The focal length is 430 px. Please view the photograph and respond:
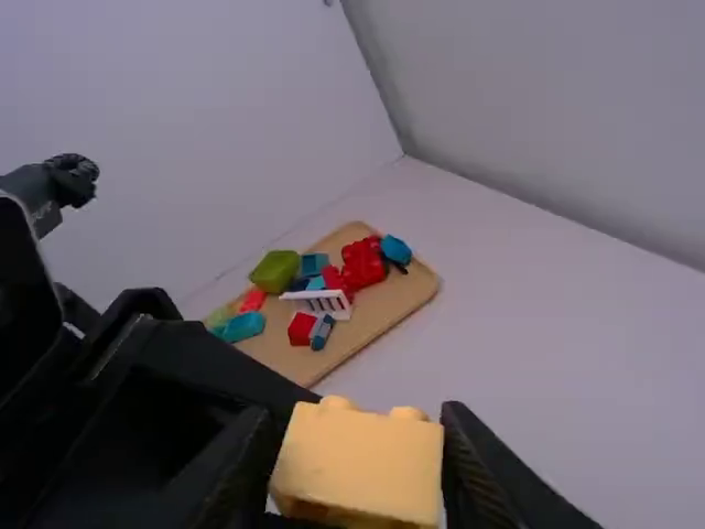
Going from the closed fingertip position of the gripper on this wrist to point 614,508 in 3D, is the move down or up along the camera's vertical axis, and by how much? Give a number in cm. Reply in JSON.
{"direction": "down", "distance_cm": 12.8}

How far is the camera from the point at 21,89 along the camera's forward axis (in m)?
0.606

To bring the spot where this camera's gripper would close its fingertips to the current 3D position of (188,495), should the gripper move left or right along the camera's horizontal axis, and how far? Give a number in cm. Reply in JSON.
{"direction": "left", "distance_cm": 2.3}

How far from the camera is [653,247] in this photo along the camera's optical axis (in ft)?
1.523

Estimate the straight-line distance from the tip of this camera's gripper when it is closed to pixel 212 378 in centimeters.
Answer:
4.2

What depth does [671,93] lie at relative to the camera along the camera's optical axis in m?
0.354

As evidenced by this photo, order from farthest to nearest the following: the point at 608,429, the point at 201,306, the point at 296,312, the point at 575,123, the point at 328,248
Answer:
the point at 201,306
the point at 328,248
the point at 296,312
the point at 575,123
the point at 608,429

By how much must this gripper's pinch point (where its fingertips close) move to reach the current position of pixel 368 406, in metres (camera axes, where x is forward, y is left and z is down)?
(0.350, -0.014, 0.106)

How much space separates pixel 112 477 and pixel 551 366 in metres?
0.372

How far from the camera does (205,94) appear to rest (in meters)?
0.695

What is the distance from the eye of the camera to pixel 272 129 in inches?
29.83

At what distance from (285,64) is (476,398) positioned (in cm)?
61.2

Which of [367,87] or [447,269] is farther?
[367,87]

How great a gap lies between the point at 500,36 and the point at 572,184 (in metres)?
0.192

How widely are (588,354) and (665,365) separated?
57 mm

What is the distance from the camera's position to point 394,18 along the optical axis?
0.649m

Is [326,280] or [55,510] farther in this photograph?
[326,280]

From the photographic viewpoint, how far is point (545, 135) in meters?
0.513

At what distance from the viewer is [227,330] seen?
0.626 meters

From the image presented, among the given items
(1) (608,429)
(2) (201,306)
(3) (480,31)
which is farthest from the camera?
(2) (201,306)

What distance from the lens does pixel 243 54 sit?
2.280 ft

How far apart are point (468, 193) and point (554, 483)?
1.459 ft

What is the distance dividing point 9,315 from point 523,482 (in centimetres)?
10.2

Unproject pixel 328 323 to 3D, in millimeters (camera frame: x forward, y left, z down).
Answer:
(553, 32, 69)

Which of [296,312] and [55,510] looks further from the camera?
[296,312]

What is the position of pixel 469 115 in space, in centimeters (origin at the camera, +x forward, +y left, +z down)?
(62.7, -16.9, -22.5)

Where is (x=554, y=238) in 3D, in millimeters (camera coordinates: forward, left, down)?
(512, -239, -37)
